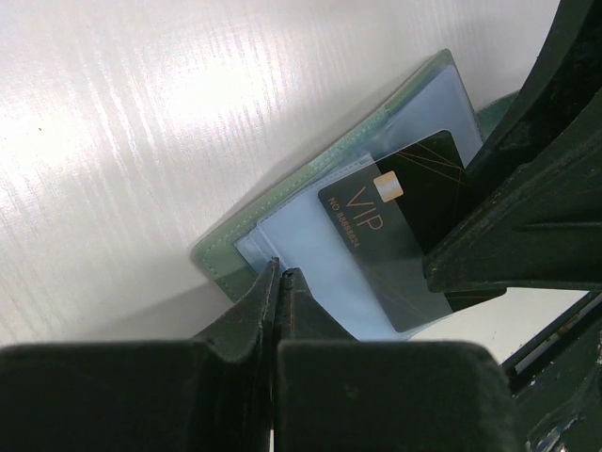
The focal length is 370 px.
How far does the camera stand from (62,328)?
4.95 inches

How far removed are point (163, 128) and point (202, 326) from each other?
78 mm

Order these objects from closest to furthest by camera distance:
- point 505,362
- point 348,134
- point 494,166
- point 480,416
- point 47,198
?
1. point 480,416
2. point 47,198
3. point 494,166
4. point 348,134
5. point 505,362

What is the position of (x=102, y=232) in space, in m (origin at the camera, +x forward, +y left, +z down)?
(0.128, 0.070, 0.001)

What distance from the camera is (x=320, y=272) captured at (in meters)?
0.158

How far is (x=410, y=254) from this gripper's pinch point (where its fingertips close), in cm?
5.3

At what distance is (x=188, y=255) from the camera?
14.3 cm

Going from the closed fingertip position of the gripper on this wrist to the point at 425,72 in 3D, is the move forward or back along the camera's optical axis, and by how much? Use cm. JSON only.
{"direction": "forward", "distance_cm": 3.3}

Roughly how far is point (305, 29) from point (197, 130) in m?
0.064

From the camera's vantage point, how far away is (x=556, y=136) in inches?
5.25

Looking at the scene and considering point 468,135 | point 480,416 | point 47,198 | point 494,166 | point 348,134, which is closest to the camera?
point 480,416

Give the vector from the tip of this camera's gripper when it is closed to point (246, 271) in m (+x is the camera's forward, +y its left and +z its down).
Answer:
(0.002, 0.017, -0.002)

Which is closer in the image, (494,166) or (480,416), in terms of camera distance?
(480,416)

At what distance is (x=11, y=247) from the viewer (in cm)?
11.7

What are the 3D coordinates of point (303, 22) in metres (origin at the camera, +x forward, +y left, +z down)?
(0.154, 0.000, -0.088)

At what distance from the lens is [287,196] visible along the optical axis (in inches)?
6.02

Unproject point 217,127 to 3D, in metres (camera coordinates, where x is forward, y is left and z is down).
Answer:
(0.143, 0.033, -0.040)

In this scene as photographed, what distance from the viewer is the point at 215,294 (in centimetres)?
14.9

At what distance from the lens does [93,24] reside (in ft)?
0.394

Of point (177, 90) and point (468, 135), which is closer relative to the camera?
point (177, 90)

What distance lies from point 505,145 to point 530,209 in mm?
33

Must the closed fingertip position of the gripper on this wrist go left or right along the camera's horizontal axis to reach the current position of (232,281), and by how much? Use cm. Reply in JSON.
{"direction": "left", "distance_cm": 2.2}

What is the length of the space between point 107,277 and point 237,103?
81 mm

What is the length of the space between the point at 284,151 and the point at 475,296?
10.7cm

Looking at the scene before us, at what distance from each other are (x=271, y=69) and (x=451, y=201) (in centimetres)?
9.1

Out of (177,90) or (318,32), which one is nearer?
(177,90)

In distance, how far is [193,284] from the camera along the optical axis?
0.476 feet
